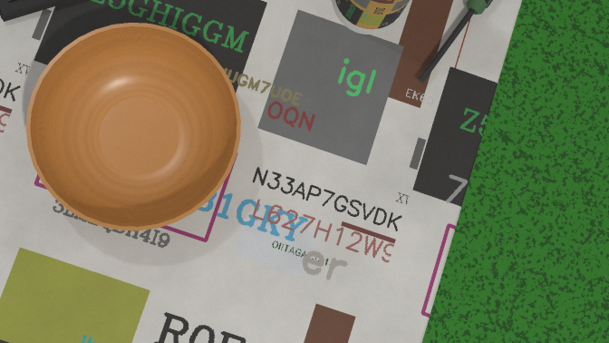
1. Give me the range from the camera to the bowl at x=133, y=126. Measure in millimetres.
The photo places the bowl at x=133, y=126 at a depth of 717mm.
2. Can you tell how far pixel x=459, y=269 is from the camera (millimetres)?
Looking through the camera, pixel x=459, y=269 is about 1697mm away.
3. Judge whether the screwdriver at x=478, y=1 lies more than 1000mm away from the camera.
No.
